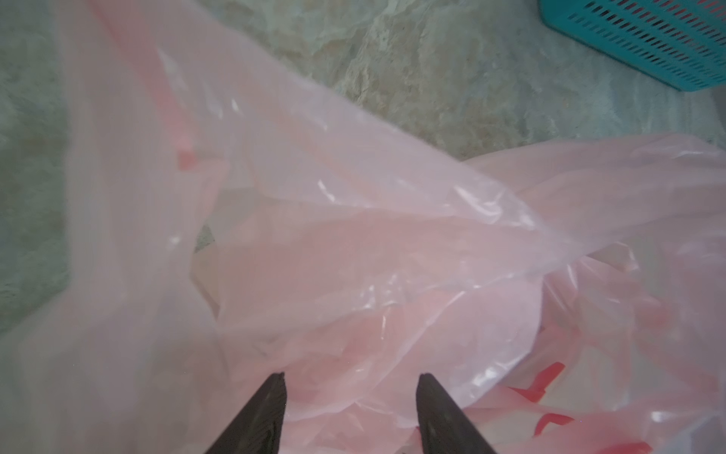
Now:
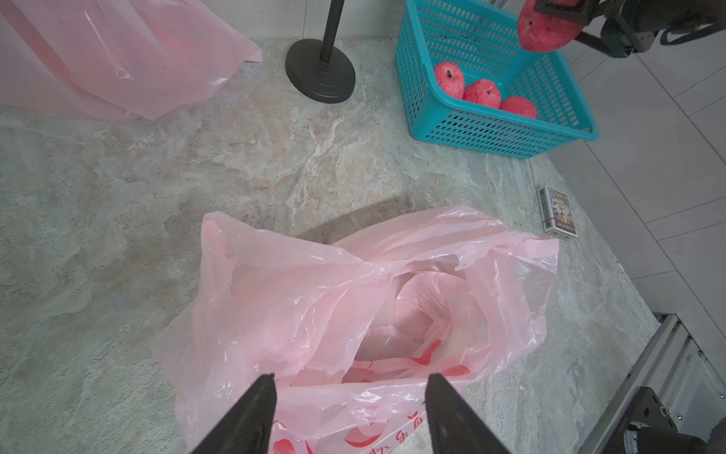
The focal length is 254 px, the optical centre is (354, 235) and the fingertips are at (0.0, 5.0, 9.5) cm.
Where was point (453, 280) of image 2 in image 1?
[603, 271]
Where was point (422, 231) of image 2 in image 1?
[635, 175]
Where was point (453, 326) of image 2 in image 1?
[583, 344]
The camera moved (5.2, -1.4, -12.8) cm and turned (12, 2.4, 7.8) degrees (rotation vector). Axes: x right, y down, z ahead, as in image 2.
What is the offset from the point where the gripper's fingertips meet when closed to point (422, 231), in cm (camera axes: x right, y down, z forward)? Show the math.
Same point in image 1: (635, 175)
Lens distortion: small
Corrected for the turn = (635, 175) rotated by (-12, -2.4, -7.8) degrees = (596, 197)
Disparity in x = 596 - 422 = 174 px
Pixels from centre = 596 - 354 = 242 px
Depth = (focal length × move right - pixels from centre × move ahead) / disparity = (254 × 5.2 - 242 × (-12.8)) / 174 = (1320.8 - (-3097.6)) / 174 = 4418.4 / 174 = 25.4 cm
Right of the camera = (x - centre x) × depth / focal length = (422 - 354) × 25.4 / 254 = 6.8 cm
Down from the camera = (y - centre y) × depth / focal length = (231 - 235) × 25.4 / 254 = -0.4 cm
Offset = (right, down, depth) - fingertips = (6.8, -0.4, 25.4) - (0.0, 5.0, 9.5) = (6.8, -5.4, 15.9) cm
If I closed now, would that point be between the fingertips? no
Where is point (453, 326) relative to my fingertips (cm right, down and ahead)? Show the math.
Same point in image 1: (583, 344)
Lens distortion: small
Corrected for the turn = (583, 344) rotated by (-12, -2.4, -7.8) degrees = (604, 372)
Disparity in x = 604 - 453 = 151 px
Pixels from centre = 604 - 354 = 250 px
Depth = (focal length × move right - pixels from centre × move ahead) / disparity = (254 × 5.2 - 250 × (-12.8)) / 151 = (1320.8 - (-3200)) / 151 = 4520.8 / 151 = 29.9 cm
Right of the camera ≈ 11.6 cm
Down from the camera ≈ 10.1 cm
Offset = (right, down, depth) - fingertips = (11.6, 10.1, 29.9) - (0.0, 5.0, 9.5) = (11.6, 5.1, 20.4) cm
If I closed now, would that point be between the fingertips? no
